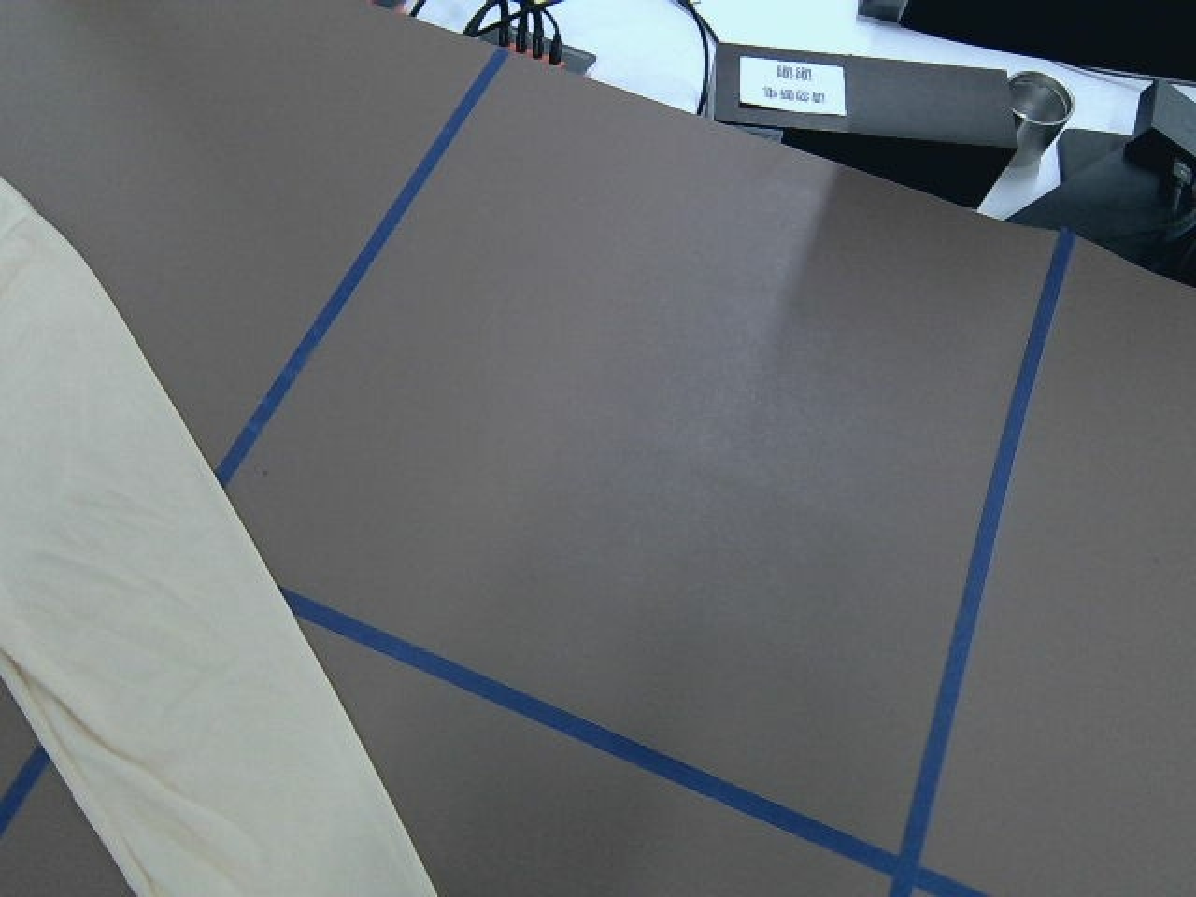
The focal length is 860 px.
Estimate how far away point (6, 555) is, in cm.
45.1
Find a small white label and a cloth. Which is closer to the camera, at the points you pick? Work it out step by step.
Small white label: pixel (787, 85), depth ≈ 64.2 cm
Cloth: pixel (159, 668), depth ≈ 43.2 cm
Compare the depths: 43.2 < 64.2
Answer: cloth
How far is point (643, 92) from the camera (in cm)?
72.8
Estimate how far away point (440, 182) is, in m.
0.559
